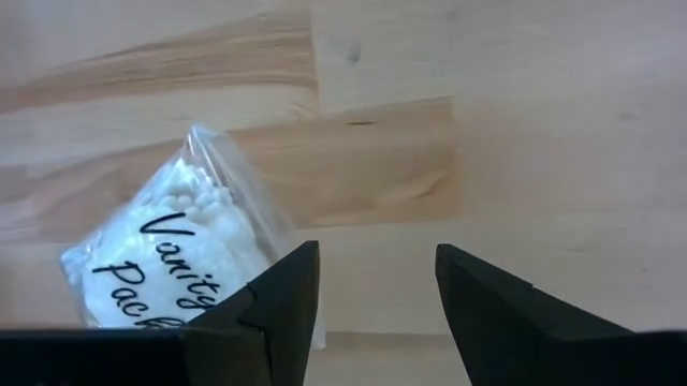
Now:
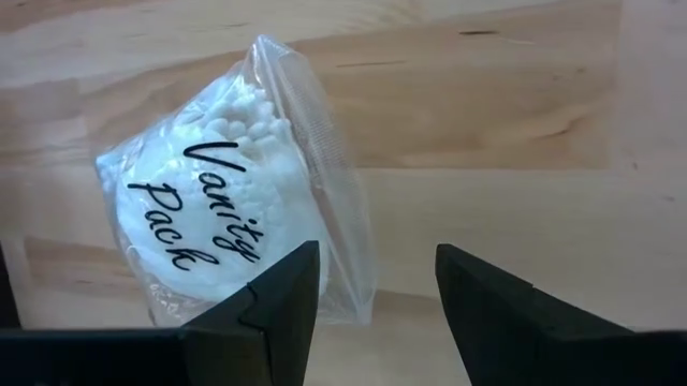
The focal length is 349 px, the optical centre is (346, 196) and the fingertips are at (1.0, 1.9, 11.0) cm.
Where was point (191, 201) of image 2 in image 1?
[152, 271]
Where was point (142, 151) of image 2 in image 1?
[103, 239]
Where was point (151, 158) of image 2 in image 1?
[112, 241]
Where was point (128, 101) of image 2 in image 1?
[77, 182]
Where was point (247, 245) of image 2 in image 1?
[208, 298]
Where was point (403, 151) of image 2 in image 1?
[315, 214]
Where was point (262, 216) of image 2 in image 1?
[216, 269]
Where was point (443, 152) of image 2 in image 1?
[346, 213]
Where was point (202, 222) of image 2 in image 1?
[164, 288]
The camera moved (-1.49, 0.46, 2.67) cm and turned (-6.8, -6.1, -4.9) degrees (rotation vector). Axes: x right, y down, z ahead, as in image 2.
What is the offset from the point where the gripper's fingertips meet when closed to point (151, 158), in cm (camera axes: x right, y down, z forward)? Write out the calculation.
Same point in image 1: (112, 241)
Lens distortion: too large to triangulate
Depth ≈ 13.2 cm
Right of the camera = (x - centre x) * depth / focal length = (151 - 346) * 13.2 / 349 = -7.4 cm
Down from the camera = (y - centre y) * depth / focal length = (158 - 196) * 13.2 / 349 = -1.4 cm
From the fingertips = (right, down, depth) - fingertips = (-7.4, -1.4, 13.2) - (1.0, 1.9, 11.0) = (-8.4, -3.3, 2.2) cm
Between the fingers? no
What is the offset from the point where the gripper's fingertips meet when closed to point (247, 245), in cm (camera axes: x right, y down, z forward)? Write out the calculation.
Same point in image 1: (208, 298)
Lens distortion: too large to triangulate
Depth ≈ 12.8 cm
Right of the camera = (x - centre x) * depth / focal length = (247 - 346) * 12.8 / 349 = -3.6 cm
Down from the camera = (y - centre y) * depth / focal length = (245 - 196) * 12.8 / 349 = 1.8 cm
From the fingertips = (right, down, depth) - fingertips = (-3.6, 1.8, 12.8) - (1.0, 1.9, 11.0) = (-4.6, -0.1, 1.8) cm
Between the fingers? no
